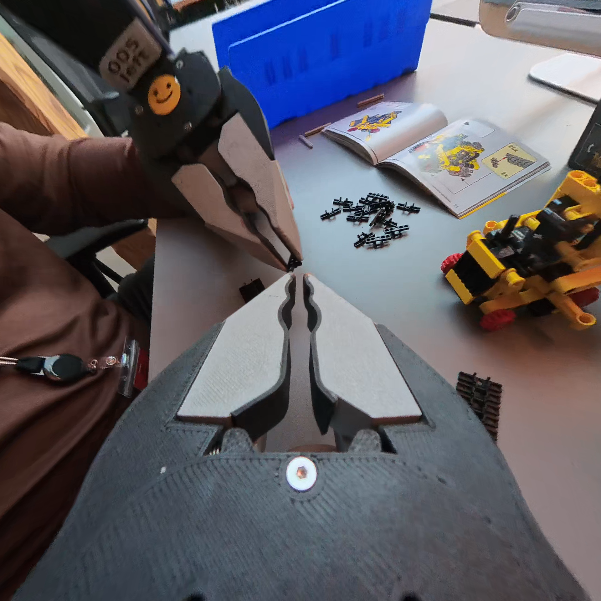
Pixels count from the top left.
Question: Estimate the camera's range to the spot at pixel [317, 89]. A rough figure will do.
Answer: 368 mm

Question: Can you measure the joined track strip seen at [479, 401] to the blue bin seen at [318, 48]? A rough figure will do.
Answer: 434 mm

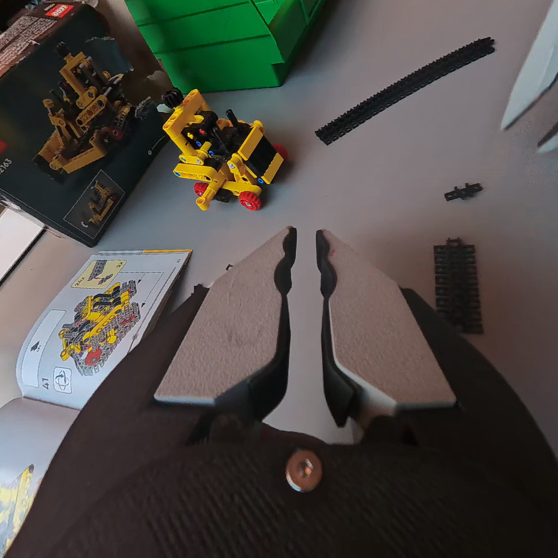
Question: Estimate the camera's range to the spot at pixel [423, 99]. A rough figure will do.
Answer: 218 mm

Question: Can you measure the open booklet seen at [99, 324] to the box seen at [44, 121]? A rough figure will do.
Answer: 148 mm

